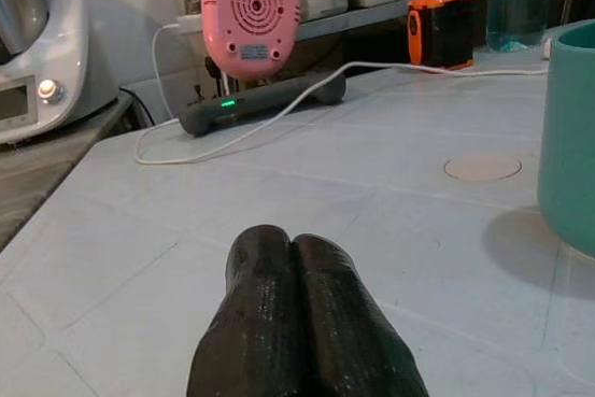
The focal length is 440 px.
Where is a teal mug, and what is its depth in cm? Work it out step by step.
Pixel: (570, 155)
Edges: (569, 31), (569, 242)
Apparent span = 242 - 31 = 211 px
Real span ≈ 9.4 cm
Distance from the camera = focal length * real span / apparent span = 440 * 9.4 / 211 = 19.6 cm
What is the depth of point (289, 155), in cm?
40.3
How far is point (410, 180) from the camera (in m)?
0.305
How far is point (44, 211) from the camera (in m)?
0.417
